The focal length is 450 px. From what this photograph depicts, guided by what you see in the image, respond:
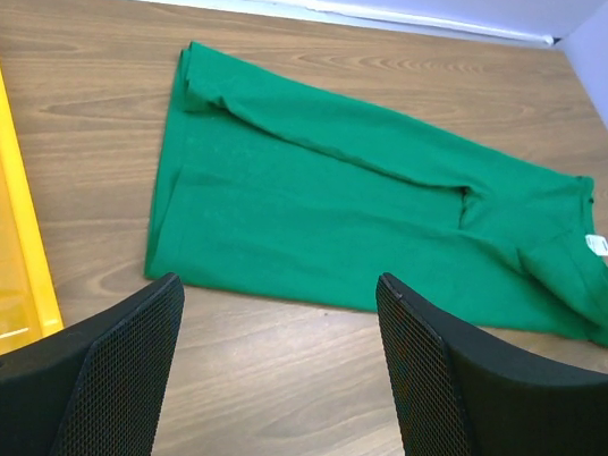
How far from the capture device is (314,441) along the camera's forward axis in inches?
14.50

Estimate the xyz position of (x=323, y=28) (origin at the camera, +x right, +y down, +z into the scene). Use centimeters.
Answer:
(2.6, -26.4, 58.6)

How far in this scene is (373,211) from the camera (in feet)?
1.601

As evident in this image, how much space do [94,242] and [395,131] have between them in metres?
0.368

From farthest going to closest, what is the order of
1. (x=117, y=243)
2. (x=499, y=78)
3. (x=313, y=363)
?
(x=499, y=78) > (x=313, y=363) > (x=117, y=243)

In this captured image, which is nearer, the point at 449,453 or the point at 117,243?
the point at 449,453

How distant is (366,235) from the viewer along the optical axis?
47.2 centimetres

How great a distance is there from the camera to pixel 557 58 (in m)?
0.827

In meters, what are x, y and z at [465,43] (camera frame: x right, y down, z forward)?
(0.261, -0.297, 0.715)

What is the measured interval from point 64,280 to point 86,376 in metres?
0.297

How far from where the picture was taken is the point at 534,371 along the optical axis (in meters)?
0.067

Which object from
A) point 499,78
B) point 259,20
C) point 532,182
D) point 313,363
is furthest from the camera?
point 499,78

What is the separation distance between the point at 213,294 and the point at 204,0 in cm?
36.6

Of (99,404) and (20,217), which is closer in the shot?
(99,404)

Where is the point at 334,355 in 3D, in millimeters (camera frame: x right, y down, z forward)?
(27, 116, 406)

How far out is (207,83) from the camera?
0.450 m

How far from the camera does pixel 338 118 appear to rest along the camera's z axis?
0.521 m

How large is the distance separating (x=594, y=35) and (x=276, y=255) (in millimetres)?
810

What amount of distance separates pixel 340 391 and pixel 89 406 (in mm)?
341

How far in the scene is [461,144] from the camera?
1.931 ft

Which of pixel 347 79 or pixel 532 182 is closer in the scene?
pixel 347 79

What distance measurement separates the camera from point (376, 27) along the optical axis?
2.080 feet

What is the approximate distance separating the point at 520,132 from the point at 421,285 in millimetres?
352
